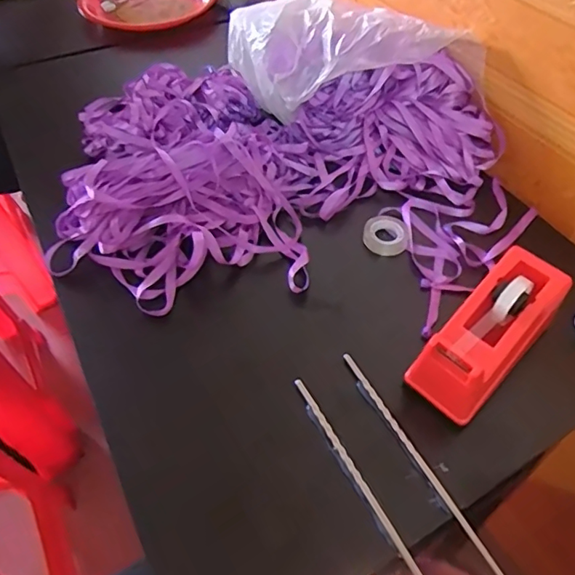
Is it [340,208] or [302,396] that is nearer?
[302,396]

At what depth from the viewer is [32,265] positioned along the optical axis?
1489mm

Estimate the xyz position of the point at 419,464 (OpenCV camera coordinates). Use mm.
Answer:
(102, 135, 421)

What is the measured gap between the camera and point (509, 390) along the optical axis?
18.27 inches

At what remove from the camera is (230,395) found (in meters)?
0.466

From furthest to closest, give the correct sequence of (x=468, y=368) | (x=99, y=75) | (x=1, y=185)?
1. (x=1, y=185)
2. (x=99, y=75)
3. (x=468, y=368)

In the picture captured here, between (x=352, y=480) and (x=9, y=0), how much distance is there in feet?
3.689

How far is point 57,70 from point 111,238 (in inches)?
20.01

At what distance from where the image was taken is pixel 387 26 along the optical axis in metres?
0.597

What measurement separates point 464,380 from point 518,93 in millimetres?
380

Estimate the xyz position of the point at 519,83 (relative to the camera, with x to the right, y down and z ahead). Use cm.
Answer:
(26.8, -23.6, 58.4)

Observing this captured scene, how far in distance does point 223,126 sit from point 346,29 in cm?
19.3

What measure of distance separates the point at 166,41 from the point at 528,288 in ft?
2.512

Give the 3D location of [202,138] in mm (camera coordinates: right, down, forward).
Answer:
(-100, -175, 615)

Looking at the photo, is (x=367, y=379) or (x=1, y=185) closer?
(x=367, y=379)

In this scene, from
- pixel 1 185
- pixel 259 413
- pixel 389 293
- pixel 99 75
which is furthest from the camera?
pixel 1 185

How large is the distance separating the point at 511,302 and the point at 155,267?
329mm

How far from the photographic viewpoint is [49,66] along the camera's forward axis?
0.858 metres

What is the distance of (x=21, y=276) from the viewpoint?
146.8 cm

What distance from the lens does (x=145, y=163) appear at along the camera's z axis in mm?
587

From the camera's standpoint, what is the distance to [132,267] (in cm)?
54.2

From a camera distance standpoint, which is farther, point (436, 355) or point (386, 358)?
point (386, 358)

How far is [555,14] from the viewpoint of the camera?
0.506 metres
